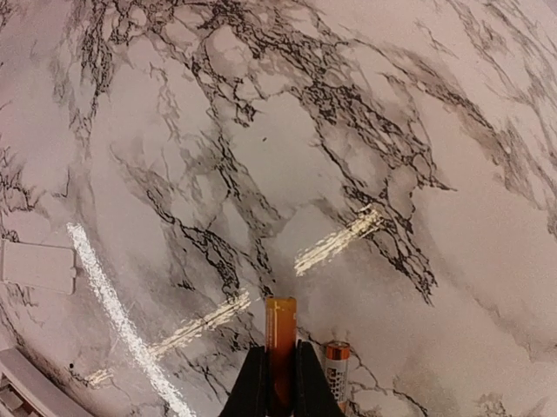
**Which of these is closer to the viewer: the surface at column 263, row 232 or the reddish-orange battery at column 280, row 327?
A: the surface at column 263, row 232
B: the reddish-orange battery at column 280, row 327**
B

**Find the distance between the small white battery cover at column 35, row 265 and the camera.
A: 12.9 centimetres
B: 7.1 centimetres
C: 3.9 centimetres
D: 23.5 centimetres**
A

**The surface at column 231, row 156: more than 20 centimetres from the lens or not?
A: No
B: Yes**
A

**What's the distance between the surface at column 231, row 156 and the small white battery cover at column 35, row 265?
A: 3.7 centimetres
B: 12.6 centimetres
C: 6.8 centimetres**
B

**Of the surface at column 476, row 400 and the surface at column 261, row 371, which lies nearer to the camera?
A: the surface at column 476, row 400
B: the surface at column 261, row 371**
B

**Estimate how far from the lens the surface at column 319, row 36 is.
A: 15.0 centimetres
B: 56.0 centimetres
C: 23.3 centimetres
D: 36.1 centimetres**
A

